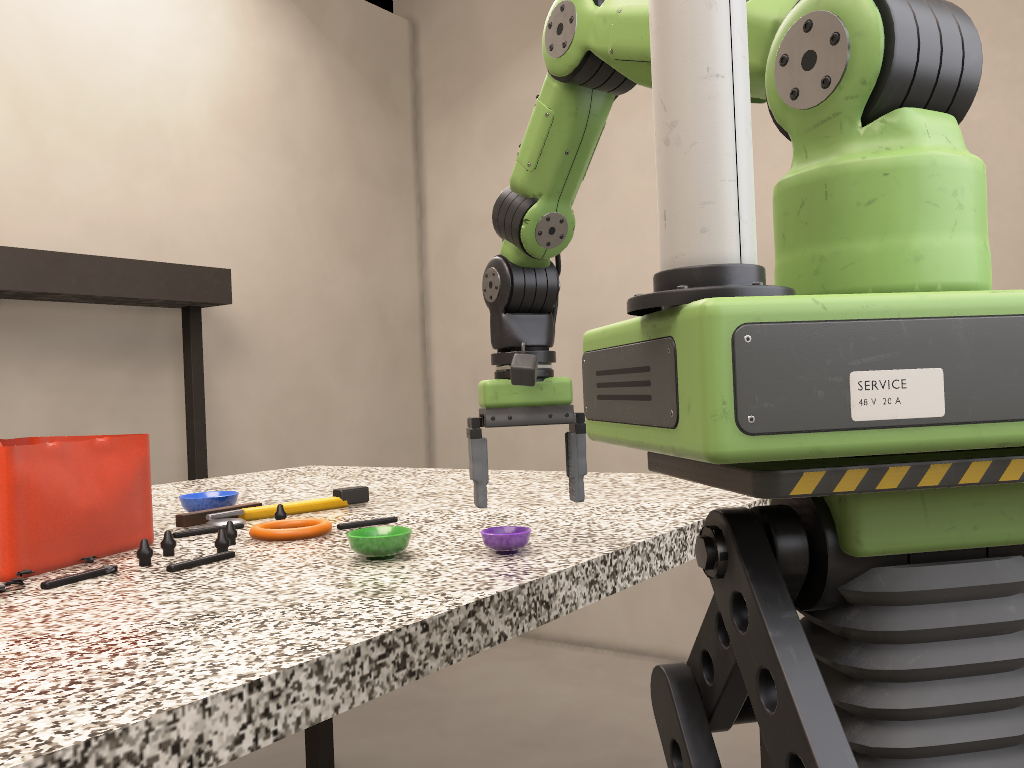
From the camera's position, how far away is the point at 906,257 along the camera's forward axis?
535 millimetres

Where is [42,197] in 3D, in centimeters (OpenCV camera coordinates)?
(-122.7, -48.8, 237.1)

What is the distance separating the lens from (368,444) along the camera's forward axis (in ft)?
10.92

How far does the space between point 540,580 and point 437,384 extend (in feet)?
9.02

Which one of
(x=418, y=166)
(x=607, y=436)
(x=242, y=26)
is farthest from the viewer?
(x=418, y=166)

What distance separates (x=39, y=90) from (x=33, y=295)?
0.59 metres

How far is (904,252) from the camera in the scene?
0.54 m

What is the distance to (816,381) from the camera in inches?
17.09

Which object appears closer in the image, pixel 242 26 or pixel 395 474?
pixel 395 474

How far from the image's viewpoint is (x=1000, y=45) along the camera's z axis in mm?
2437

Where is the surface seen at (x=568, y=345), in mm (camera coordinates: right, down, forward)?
(201, -137, 3232)

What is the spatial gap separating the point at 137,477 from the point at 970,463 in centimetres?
96.0

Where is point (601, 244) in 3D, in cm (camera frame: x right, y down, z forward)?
(31.1, -48.4, 314.7)

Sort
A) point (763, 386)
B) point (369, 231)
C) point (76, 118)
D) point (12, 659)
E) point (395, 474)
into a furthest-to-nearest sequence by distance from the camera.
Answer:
point (369, 231), point (76, 118), point (395, 474), point (12, 659), point (763, 386)

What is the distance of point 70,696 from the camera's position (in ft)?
1.85

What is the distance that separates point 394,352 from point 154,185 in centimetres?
111.0

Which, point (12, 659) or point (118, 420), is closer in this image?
point (12, 659)

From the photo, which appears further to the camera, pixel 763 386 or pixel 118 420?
pixel 118 420

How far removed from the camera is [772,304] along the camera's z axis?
17.03 inches

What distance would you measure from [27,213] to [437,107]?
1676 millimetres

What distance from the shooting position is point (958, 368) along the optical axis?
44.7 centimetres

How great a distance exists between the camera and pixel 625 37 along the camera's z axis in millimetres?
757

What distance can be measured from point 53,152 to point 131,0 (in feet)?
1.78
